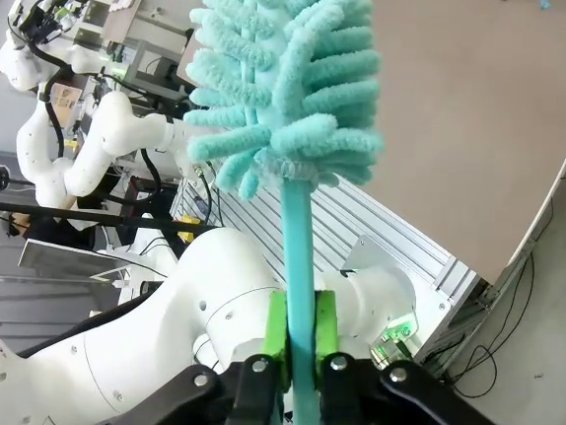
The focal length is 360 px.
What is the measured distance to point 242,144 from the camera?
103 millimetres

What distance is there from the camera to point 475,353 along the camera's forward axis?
1123 mm

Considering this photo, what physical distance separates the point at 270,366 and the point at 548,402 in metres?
1.382

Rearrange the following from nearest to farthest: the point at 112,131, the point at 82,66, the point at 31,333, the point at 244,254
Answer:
the point at 244,254 → the point at 112,131 → the point at 82,66 → the point at 31,333

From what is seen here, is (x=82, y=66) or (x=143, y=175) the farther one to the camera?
(x=143, y=175)

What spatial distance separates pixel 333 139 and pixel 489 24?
52.8 centimetres

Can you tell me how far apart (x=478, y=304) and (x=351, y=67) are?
3.829 ft

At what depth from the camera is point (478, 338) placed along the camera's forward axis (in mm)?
1131

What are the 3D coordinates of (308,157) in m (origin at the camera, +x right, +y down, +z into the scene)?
(0.007, -0.016, 0.103)

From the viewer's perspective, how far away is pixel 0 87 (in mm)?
4406

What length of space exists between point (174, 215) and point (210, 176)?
32.0 centimetres

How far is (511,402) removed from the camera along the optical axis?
98.3cm

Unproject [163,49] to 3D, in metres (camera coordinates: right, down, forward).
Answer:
(-0.830, -1.132, 2.199)

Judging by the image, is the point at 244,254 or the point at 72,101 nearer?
the point at 244,254

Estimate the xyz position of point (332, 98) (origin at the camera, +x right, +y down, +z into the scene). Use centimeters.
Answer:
(1.4, -3.3, 9.9)

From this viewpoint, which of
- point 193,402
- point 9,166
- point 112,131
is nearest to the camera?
point 193,402

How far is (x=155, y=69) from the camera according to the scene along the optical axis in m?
2.667

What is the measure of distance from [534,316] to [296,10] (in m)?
1.329

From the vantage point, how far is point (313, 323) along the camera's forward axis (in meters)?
0.119

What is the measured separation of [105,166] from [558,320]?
1.591 meters

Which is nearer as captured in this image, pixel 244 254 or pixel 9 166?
pixel 244 254

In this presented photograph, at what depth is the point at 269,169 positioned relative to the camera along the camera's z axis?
0.105 metres

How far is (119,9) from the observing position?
7.230 ft
